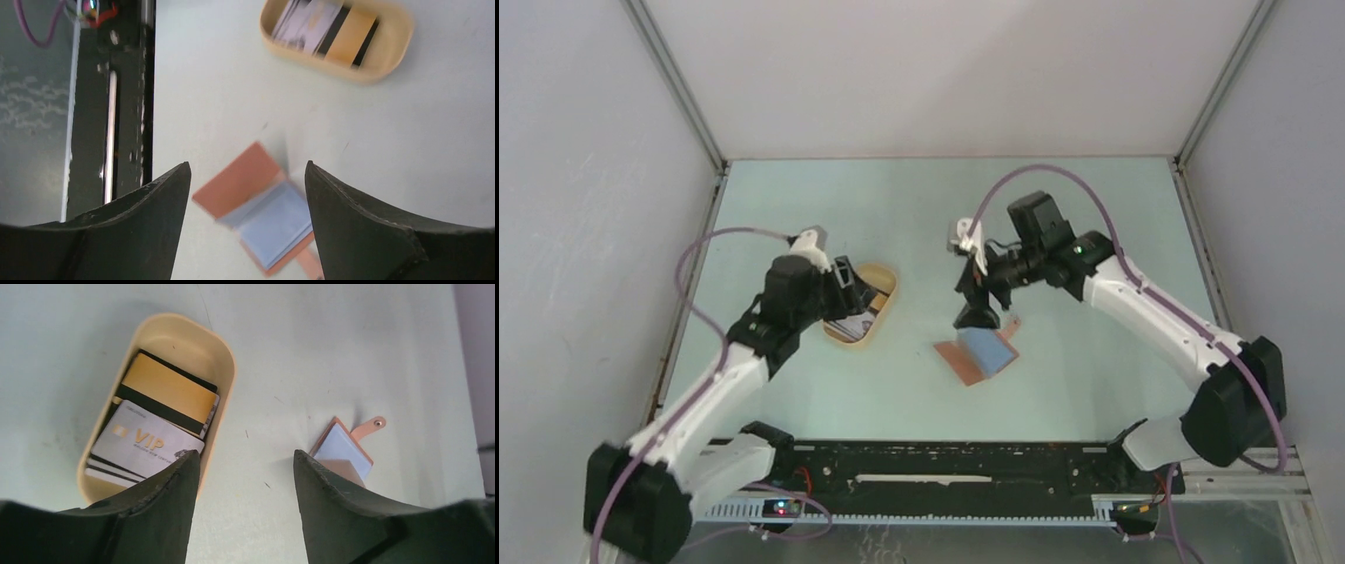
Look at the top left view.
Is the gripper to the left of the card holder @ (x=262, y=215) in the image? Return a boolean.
true
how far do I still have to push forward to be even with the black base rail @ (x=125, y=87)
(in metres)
0.229 metres
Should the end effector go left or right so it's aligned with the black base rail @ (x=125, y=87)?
left
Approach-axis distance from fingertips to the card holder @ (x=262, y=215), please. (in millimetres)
52 millimetres
